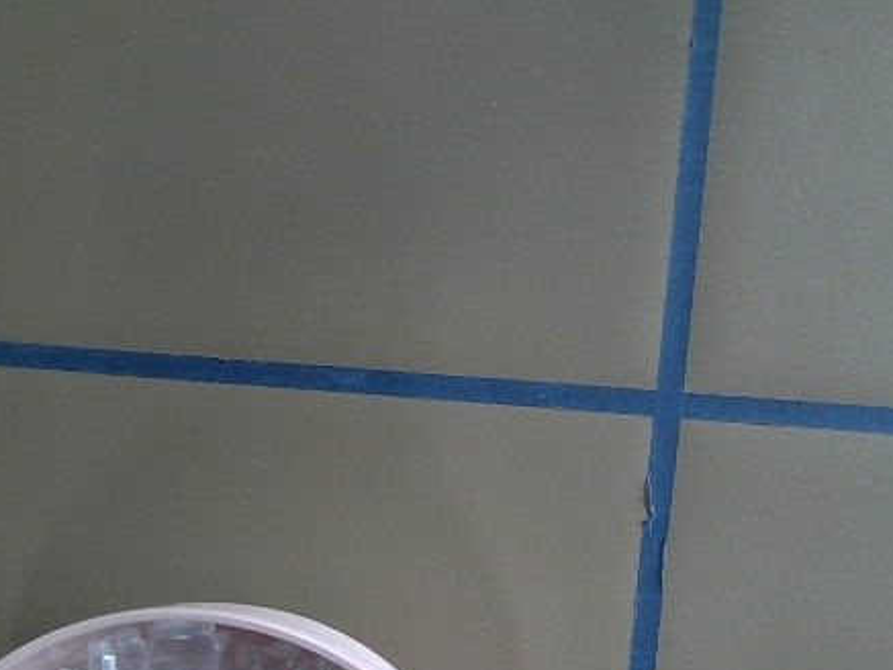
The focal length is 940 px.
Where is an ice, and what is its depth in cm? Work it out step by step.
Position in the image: (186, 648)
Edge pixels: (150, 662), (219, 662)
Apparent size = 219 − 150 = 69 px
Real size ≈ 2.4 cm
Depth = focal length × real size ÷ apparent size = 940 × 2.4 ÷ 69 = 32.7 cm
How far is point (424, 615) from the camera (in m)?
0.37
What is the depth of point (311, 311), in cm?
36.6
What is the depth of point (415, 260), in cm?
36.2
